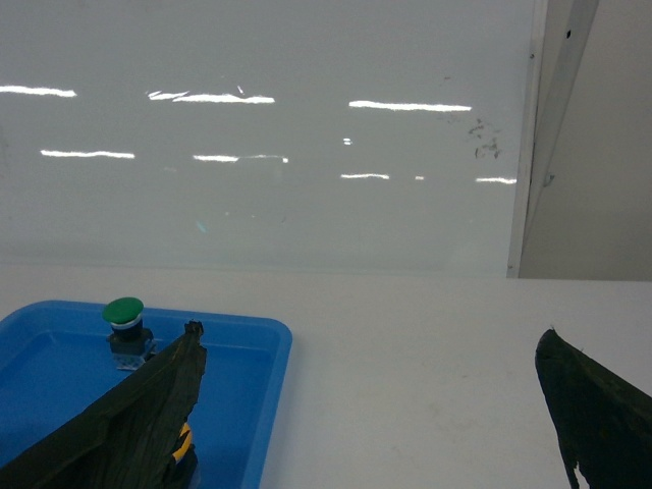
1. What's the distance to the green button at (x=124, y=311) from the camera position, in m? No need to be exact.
0.40 m
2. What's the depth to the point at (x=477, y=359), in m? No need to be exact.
0.48 m
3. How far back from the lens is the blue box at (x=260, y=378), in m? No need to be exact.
0.43 m
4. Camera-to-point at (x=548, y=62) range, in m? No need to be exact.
0.59 m
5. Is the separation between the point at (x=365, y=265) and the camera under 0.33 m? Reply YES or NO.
NO
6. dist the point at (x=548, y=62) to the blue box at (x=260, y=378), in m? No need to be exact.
0.58 m
